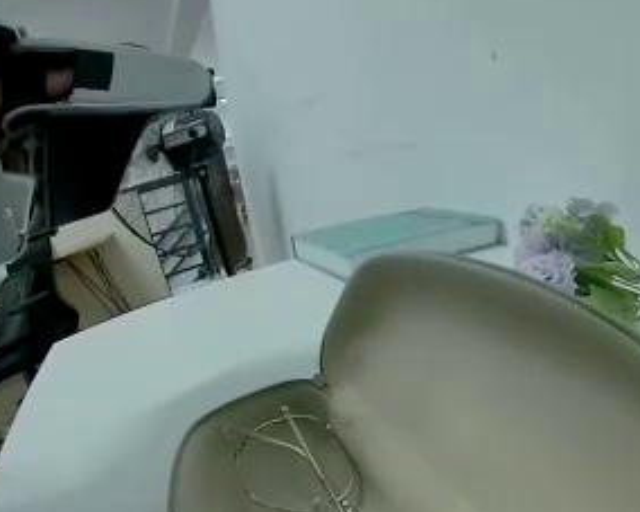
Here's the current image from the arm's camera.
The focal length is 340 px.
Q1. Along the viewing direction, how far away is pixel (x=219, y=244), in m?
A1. 1.265

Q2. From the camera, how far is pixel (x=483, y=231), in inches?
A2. 17.3

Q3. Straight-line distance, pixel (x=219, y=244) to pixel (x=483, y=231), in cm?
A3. 100.5

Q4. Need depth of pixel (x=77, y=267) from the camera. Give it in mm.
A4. 2414

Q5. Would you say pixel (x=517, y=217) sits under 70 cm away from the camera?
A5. yes

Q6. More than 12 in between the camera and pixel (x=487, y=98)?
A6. yes

